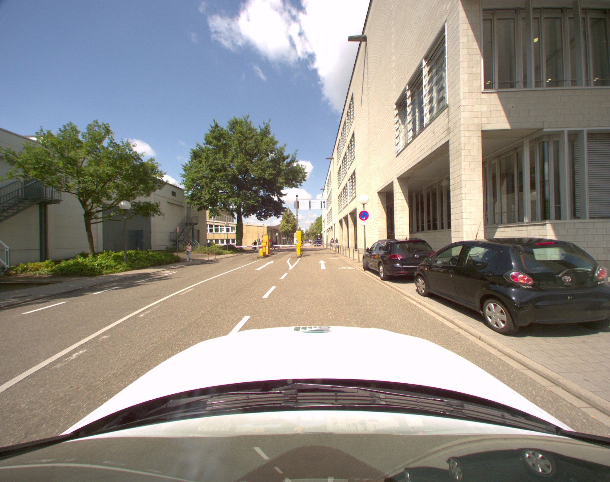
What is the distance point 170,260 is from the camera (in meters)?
16.6

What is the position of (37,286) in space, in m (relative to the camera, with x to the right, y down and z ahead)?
(-10.28, 1.73, 8.61)

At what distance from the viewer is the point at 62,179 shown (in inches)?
467

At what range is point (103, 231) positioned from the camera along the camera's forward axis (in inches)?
756

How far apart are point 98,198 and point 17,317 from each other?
360 inches

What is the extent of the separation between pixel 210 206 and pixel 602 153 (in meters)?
33.7

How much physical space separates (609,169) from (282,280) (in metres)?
11.8

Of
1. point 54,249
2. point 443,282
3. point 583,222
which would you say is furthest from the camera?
point 54,249

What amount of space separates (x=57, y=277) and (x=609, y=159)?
2227 centimetres

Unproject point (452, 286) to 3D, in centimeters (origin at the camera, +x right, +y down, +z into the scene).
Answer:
(294, 94, 467)

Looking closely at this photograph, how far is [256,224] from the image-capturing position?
50217 mm

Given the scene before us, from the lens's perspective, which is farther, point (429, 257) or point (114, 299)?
point (114, 299)

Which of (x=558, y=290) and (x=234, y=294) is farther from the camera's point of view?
(x=234, y=294)

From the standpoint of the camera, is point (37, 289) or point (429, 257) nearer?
point (429, 257)

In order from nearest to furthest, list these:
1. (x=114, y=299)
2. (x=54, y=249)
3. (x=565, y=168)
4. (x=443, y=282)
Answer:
(x=443, y=282)
(x=114, y=299)
(x=565, y=168)
(x=54, y=249)

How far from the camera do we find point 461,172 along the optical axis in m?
7.38

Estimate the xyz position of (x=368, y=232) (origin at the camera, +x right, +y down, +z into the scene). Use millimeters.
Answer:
(5035, -584, 19462)

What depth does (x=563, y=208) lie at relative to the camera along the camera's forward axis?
739cm

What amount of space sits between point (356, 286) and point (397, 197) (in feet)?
24.7

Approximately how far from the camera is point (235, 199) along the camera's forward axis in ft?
90.9

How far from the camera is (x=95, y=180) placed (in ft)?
36.6

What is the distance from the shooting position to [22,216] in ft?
44.7

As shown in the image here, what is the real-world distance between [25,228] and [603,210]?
27.7 m
